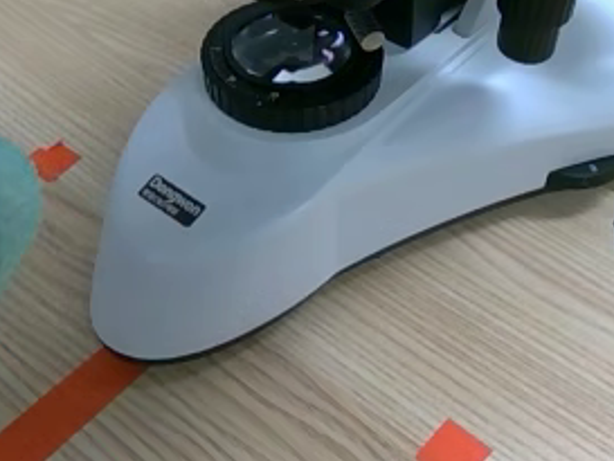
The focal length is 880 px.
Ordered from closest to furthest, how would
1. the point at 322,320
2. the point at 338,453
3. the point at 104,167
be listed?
the point at 338,453, the point at 322,320, the point at 104,167

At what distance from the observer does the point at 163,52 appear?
0.44 m

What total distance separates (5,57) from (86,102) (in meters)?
0.06

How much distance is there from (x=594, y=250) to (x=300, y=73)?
14.7 cm

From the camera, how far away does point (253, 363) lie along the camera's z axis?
12.87 inches

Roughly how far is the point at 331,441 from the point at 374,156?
99 mm

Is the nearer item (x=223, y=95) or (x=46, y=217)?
(x=223, y=95)

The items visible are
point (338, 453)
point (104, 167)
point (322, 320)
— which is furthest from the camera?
point (104, 167)

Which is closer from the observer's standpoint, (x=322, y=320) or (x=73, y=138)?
(x=322, y=320)

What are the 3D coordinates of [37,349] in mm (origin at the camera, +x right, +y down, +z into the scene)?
(-97, 43, 331)

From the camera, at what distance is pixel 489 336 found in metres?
0.33

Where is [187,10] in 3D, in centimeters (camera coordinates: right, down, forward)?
(-6.2, -11.6, 46.5)

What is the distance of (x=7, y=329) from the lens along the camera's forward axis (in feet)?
1.11

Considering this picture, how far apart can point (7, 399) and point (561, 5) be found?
0.773 feet

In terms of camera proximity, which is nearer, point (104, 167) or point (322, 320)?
point (322, 320)

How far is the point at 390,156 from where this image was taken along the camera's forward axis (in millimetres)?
311

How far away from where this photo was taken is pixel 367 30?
0.30 metres

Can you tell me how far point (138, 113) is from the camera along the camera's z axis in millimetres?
413

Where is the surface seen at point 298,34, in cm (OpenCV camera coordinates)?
(-0.3, -7.0, 31.1)

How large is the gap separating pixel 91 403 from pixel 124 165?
3.29 inches

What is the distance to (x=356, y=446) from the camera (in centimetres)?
30.5

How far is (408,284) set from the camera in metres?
0.35

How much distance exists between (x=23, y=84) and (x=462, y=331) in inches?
9.43
